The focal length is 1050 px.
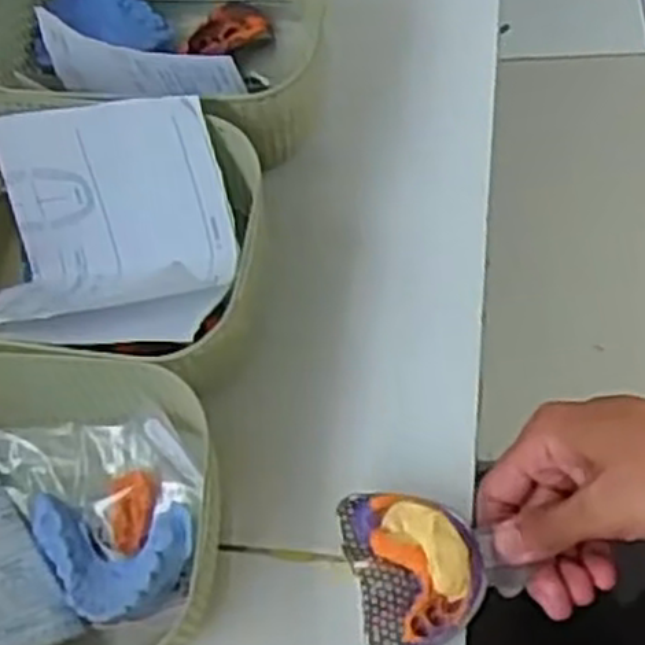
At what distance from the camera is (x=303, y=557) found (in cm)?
47.3

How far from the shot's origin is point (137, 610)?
44.4 centimetres

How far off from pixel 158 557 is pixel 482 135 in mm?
275

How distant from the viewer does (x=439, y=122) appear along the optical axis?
0.559 metres

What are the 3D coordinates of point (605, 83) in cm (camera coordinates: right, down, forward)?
(41.9, -35.4, 151.2)

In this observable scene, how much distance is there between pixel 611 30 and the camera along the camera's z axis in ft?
6.569

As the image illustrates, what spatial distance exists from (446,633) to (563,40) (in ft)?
5.725

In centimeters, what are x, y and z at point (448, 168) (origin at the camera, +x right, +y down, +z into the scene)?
(6.8, -8.3, 55.6)

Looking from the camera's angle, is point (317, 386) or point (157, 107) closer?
point (157, 107)

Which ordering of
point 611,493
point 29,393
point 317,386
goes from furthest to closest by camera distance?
point 317,386 > point 29,393 > point 611,493

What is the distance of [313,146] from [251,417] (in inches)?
5.78

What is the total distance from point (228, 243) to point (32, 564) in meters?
0.163

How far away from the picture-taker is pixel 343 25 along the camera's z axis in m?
0.552

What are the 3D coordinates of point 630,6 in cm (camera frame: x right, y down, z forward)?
(60.0, -61.5, 197.5)

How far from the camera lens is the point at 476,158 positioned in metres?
0.556

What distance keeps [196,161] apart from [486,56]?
7.37 inches

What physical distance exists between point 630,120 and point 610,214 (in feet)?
0.492

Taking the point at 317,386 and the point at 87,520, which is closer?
the point at 87,520

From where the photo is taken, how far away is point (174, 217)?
0.490 meters

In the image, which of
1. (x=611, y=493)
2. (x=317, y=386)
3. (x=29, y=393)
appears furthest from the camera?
(x=317, y=386)

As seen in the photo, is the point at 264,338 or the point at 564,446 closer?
the point at 564,446

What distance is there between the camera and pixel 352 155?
1.811 ft

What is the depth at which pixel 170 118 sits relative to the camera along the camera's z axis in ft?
1.510
